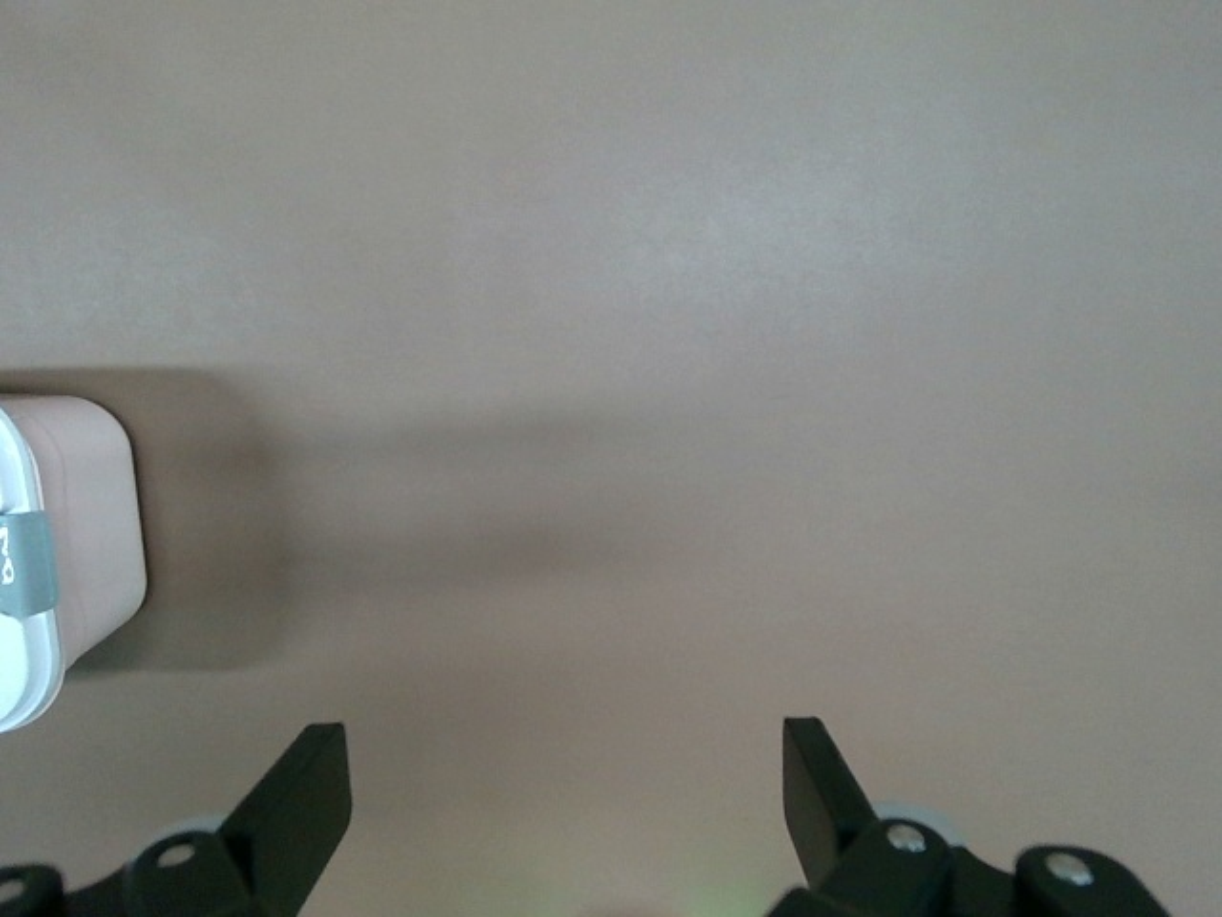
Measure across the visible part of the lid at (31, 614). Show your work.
True size ~ 18.0 cm
Edges: (31, 453), (31, 719)
Apparent size = 719 - 453 = 266 px
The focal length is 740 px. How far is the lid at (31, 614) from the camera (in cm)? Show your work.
Distance from the camera = focal length * true size / apparent size = 740 * 18.0 / 266 = 50.1 cm
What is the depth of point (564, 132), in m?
0.55
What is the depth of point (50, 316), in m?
0.59
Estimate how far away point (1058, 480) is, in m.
0.59
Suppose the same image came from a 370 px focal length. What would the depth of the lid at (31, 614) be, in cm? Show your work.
Distance from the camera = focal length * true size / apparent size = 370 * 18.0 / 266 = 25.0 cm
